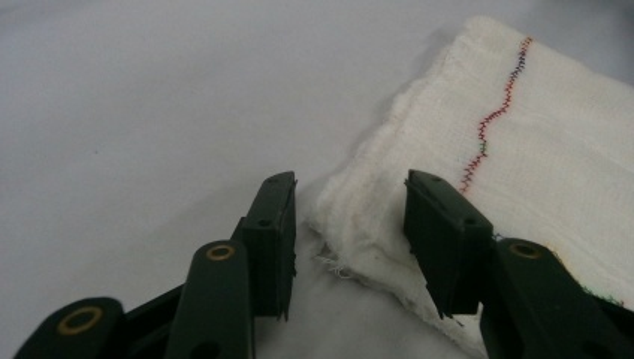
the spot at pixel [567, 23] depth (from camera) = 7.9in
nearer of the spot at pixel [440, 121] and the spot at pixel [401, 319] = The spot at pixel [401, 319]
the spot at pixel [394, 177]-the spot at pixel [286, 59] closer to camera = The spot at pixel [394, 177]
camera range to the spot at pixel [606, 45] = 7.8in
point-to-point distance the spot at pixel [567, 23]–the spot at pixel [606, 45] = 1.0in
the spot at pixel [394, 177] to the spot at pixel [286, 59] straight line = 2.9in
Distance (the spot at pixel [213, 172], the spot at pixel [401, 319]) = 3.2in
the spot at pixel [213, 172] z-depth = 4.5in
